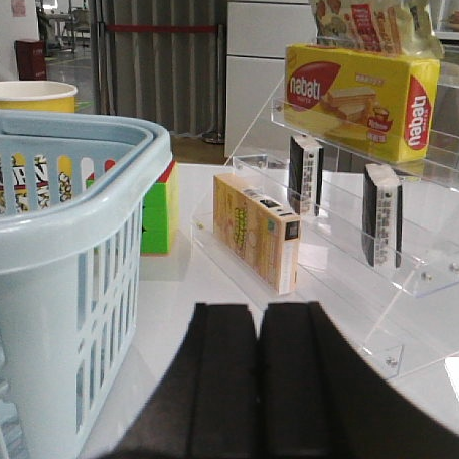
Report the point-to-point distance between the green-yellow package near 159,212 and the tissue near 383,216.
A. 26.6 centimeters
B. 37.5 centimeters
=> A. 26.6 centimeters
I need to know which is nearer the camera, the tissue near 383,216 or the tan carton near 258,233.
A. the tissue
B. the tan carton
=> A. the tissue
Measure longest side of the tissue near 383,216.
A. 18.3 centimeters
B. 8.4 centimeters
=> B. 8.4 centimeters
Seen from the camera, which is farther off, the yellow-red nabati box near 362,98 or the green-yellow package near 159,212?
A. the green-yellow package
B. the yellow-red nabati box
=> A. the green-yellow package
